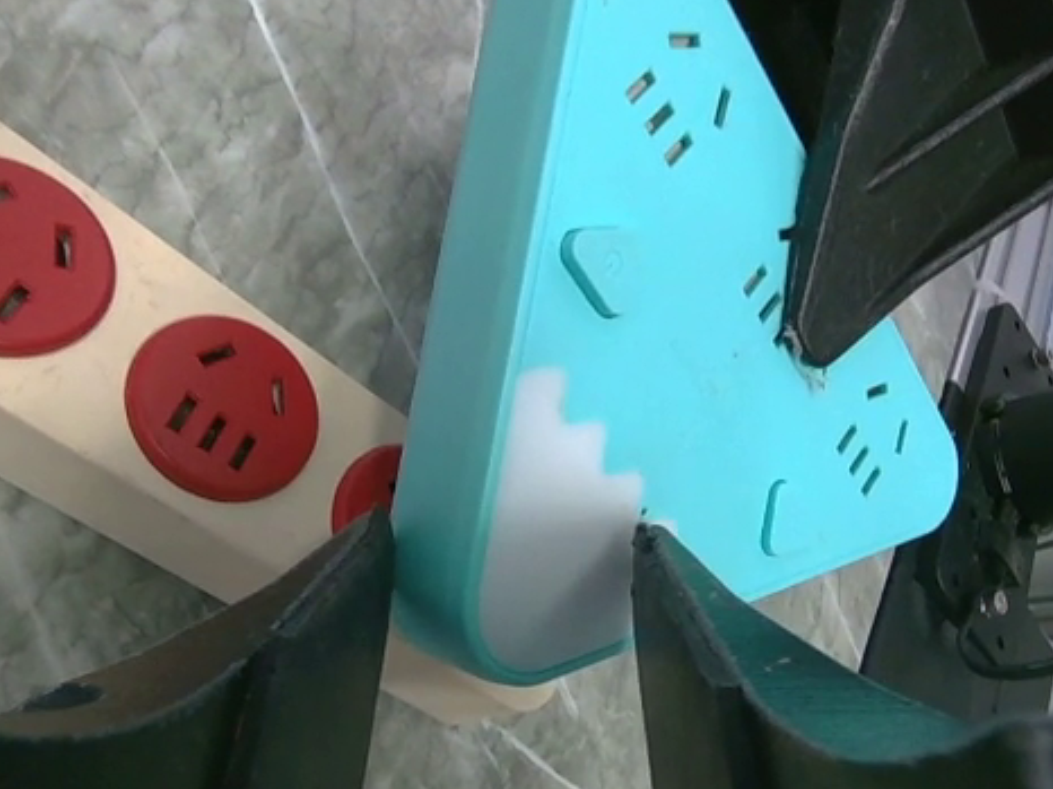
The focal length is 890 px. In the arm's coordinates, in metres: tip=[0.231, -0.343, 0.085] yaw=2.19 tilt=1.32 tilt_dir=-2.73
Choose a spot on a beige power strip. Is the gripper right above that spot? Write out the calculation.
Beige power strip: at (37, 419)
Where the gripper would land: (513, 540)
Offset right in the image ≈ -0.069 m
Offset up in the image ≈ 0.016 m
Image right, in the arm's axes = (cos(yaw), sin(yaw)) = (cos(2.19), sin(2.19)) = (-0.580, 0.814)
Image up, in the arm's axes = (-sin(yaw), cos(yaw)) = (-0.814, -0.580)
Move = offset right × image right + offset up × image up = -0.069 × (-0.580, 0.814) + 0.016 × (-0.814, -0.580) = (0.027, -0.065) m
Target = tip + move = (0.231, -0.343) + (0.027, -0.065) = (0.258, -0.408) m
Length of the move = √(0.027² + (-0.065)²) = 0.070 m
Lined up (within 0.02 m)? 0.070 ≥ 0.02, so no
